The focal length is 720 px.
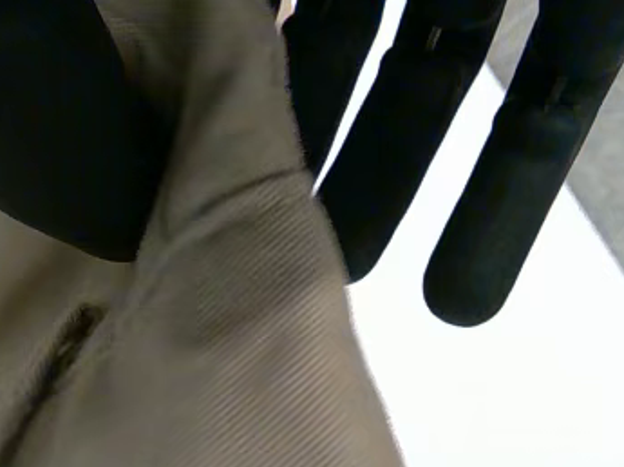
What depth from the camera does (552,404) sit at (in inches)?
19.47

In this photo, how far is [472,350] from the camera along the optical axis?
0.47m

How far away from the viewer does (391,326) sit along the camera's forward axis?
0.43 m

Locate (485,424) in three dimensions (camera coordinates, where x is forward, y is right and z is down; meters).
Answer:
(0.434, 0.105, 0.116)

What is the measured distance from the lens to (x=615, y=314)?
640mm

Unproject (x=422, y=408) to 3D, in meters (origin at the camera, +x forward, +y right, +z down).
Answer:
(0.406, 0.062, 0.100)

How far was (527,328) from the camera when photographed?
526mm

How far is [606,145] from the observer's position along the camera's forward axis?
2.295ft

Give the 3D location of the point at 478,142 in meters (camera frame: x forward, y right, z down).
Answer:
(0.642, 0.142, -0.078)

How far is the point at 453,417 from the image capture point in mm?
418

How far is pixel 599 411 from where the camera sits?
53.1 centimetres

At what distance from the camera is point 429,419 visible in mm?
404
